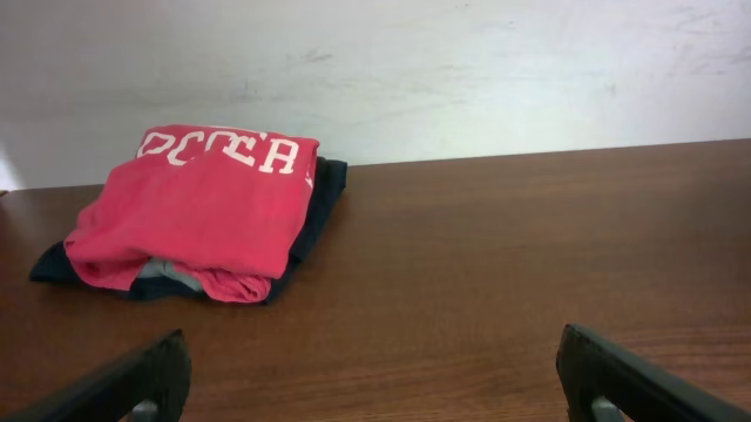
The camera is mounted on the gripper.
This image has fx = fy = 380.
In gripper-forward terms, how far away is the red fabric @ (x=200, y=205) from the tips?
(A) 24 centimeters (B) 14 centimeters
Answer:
A
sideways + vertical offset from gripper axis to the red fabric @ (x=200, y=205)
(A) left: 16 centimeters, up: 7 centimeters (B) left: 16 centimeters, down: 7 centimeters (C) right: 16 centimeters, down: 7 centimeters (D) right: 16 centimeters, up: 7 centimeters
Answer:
B
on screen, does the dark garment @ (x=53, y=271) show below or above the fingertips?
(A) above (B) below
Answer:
A
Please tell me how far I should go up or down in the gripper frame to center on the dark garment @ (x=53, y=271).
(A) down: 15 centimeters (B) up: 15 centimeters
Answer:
A
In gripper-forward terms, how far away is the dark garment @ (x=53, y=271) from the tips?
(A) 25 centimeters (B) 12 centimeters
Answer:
A
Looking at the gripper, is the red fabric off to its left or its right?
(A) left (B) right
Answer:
A
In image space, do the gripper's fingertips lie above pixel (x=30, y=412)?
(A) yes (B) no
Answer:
A
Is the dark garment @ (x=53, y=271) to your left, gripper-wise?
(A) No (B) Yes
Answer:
B
